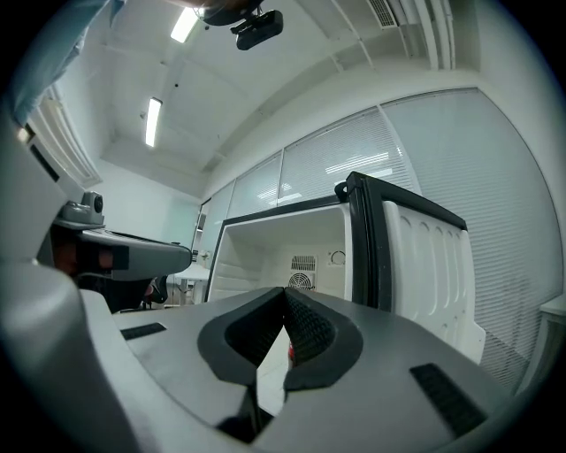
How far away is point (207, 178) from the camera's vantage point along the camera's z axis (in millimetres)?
3579

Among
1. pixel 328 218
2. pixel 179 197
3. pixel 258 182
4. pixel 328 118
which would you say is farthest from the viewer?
pixel 179 197

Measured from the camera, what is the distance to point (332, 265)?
0.362m

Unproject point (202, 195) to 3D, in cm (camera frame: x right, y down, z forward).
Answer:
(-237.5, -76.4, 344.3)

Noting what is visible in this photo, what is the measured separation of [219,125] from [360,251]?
3.163 meters

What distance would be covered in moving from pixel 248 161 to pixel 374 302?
7.319 feet

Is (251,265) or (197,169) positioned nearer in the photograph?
(251,265)

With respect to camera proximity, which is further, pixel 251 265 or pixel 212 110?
pixel 212 110

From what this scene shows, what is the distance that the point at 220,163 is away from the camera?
307.3 cm

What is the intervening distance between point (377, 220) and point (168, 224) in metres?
3.991

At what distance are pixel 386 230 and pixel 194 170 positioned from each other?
14.620 ft

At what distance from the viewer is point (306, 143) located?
1.247 m

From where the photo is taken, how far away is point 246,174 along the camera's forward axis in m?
1.940

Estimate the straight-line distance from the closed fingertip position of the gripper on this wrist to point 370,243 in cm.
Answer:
10.9

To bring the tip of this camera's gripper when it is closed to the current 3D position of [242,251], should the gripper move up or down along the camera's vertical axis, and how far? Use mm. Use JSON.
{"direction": "down", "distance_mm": 56}

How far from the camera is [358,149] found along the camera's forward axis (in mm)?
860

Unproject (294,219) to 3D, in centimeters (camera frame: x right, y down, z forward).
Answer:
(2.0, -0.4, 28.5)

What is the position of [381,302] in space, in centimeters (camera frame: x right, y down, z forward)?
(9.8, 8.2, 10.7)

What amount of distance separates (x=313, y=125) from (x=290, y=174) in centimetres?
63.0

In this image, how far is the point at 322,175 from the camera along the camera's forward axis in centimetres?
102.7

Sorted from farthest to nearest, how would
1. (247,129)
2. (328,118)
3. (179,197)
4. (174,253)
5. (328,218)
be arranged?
(179,197)
(247,129)
(328,118)
(328,218)
(174,253)

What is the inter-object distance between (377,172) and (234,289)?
1003mm

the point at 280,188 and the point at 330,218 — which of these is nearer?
the point at 330,218

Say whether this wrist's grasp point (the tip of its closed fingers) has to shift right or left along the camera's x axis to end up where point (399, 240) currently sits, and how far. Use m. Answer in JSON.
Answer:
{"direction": "right", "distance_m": 0.146}

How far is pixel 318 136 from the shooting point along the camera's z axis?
45.55 inches

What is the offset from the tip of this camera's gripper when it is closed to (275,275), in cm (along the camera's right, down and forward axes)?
(-3.1, 14.7, 36.8)

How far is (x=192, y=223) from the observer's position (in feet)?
10.358
